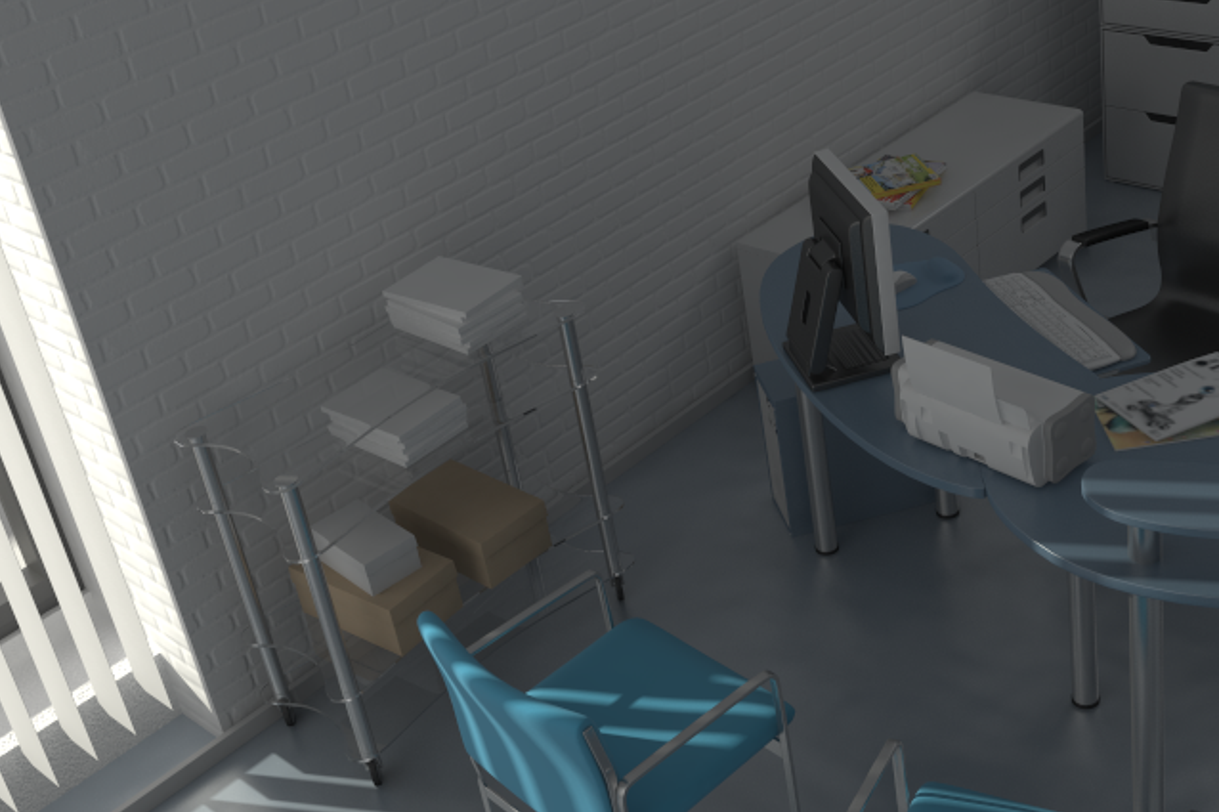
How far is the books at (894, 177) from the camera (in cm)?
503.9
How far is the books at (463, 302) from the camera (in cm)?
391.9
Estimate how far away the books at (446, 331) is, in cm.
392.1
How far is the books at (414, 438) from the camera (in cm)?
389.1
